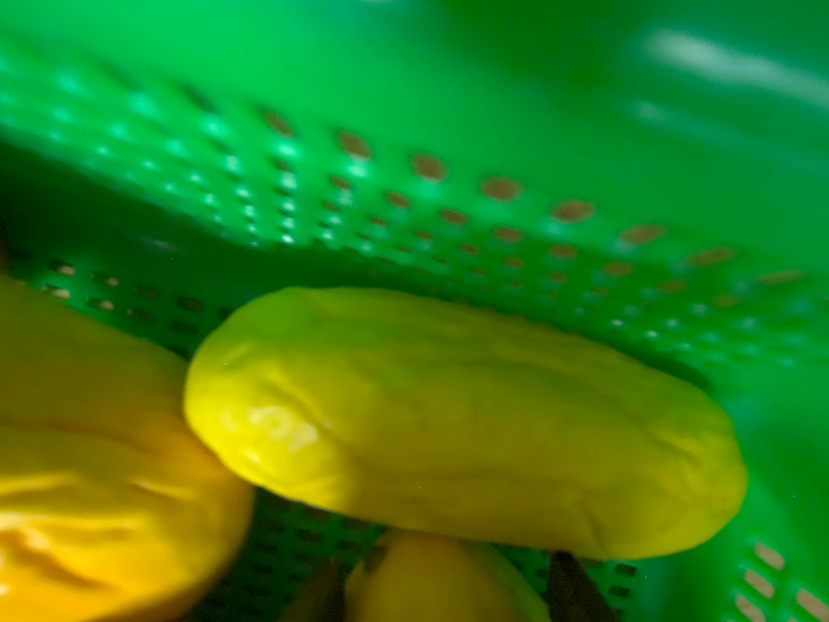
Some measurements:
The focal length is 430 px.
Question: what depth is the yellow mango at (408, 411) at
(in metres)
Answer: 0.080 metres or so.

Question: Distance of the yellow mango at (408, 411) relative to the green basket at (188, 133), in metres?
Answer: Straight line: 0.055 metres.

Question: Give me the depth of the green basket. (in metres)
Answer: Estimated at 0.063 metres.

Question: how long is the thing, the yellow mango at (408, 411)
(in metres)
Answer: Estimated 0.124 metres.

